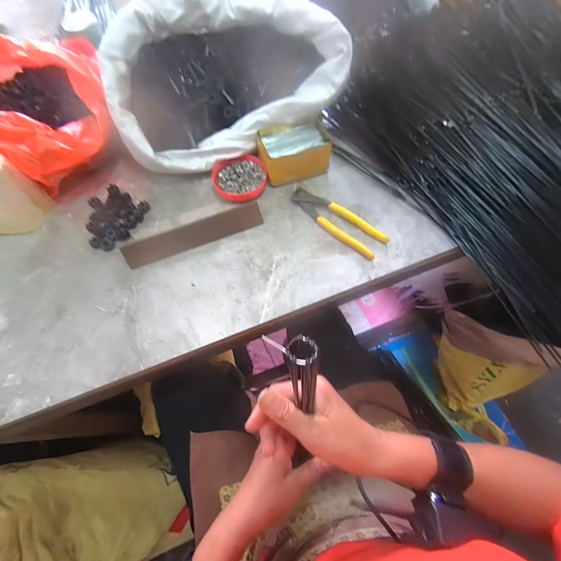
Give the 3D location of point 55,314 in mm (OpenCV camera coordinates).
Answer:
(-326, 49, 399)

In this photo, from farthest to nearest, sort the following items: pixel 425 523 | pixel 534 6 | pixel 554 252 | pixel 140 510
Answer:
pixel 140 510 → pixel 534 6 → pixel 554 252 → pixel 425 523

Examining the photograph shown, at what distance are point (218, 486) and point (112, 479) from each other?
31.5 centimetres

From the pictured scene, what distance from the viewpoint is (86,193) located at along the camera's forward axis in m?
0.501

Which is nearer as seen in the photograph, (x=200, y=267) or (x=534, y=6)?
(x=200, y=267)

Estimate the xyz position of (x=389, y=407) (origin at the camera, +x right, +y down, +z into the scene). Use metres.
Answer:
(0.187, 0.219, 0.503)

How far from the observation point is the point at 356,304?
1237mm

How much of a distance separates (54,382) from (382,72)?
0.691 m

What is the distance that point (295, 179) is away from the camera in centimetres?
50.2

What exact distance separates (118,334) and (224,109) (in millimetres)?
396

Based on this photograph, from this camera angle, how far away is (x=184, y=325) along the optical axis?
1.281ft

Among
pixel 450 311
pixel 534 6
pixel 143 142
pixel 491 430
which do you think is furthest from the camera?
pixel 491 430

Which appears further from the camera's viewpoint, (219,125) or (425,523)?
(219,125)

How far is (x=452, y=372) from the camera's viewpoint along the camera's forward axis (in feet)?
3.224

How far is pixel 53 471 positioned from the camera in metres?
0.525

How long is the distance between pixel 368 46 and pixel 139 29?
0.385 metres

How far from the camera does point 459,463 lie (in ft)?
0.916

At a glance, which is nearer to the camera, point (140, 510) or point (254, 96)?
point (254, 96)

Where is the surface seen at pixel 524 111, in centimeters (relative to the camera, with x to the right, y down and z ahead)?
(36.3, -25.2, 45.4)

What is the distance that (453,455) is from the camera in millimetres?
283

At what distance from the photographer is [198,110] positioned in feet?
1.598

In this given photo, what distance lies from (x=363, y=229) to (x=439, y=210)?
0.402 feet

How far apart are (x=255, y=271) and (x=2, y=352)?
14.31 inches
